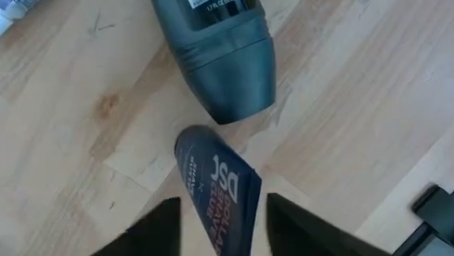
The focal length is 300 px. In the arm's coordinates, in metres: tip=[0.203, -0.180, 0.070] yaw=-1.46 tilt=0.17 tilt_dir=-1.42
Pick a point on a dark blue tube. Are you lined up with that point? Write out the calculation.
Dark blue tube: at (214, 190)
Spot straight below the gripper: (221, 203)
Gap right in the picture: about -0.002 m
Gap up in the picture: about 0.003 m
Picture right, in the arm's axes = (cos(yaw), sin(yaw)) = (cos(-1.46), sin(-1.46)) = (0.111, -0.994)
Picture up, in the arm's axes = (-sin(yaw), cos(yaw)) = (0.994, 0.111)
Move = gap right * picture right + gap up * picture up = -0.002 * (0.111, -0.994) + 0.003 * (0.994, 0.111) = (0.003, 0.002) m
Target = tip + move = (0.203, -0.180) + (0.003, 0.002) = (0.206, -0.178) m
Length of the move = sqrt(0.003^2 + 0.002^2) = 0.004 m
Lined up (within 0.02 m)? 0.004 < 0.02, so yes
